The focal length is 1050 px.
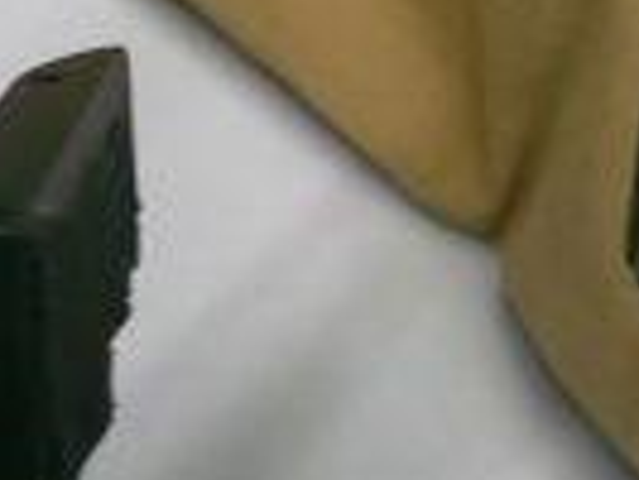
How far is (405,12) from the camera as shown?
184mm

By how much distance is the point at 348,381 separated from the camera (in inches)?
6.12

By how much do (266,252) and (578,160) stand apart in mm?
52

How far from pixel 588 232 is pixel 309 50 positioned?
0.06 metres

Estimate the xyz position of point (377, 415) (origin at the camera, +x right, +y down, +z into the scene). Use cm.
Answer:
(0.8, 2.5, 15.4)

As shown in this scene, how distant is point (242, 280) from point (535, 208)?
4.8 cm

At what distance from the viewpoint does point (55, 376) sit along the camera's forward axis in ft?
0.26

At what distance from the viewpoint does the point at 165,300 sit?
0.15 metres

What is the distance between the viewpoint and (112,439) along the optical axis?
144 mm

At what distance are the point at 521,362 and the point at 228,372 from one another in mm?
46

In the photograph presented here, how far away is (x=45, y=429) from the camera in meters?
0.08

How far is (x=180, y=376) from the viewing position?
0.15 meters

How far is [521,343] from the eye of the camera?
6.49 inches

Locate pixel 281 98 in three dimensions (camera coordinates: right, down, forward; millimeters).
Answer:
(-7, -24, 175)

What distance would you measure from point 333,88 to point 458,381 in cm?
5.2

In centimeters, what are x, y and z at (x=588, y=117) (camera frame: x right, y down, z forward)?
(4.4, -2.0, 16.8)

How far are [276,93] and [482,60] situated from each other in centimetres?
3.6

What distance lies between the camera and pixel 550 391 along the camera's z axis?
16.3cm
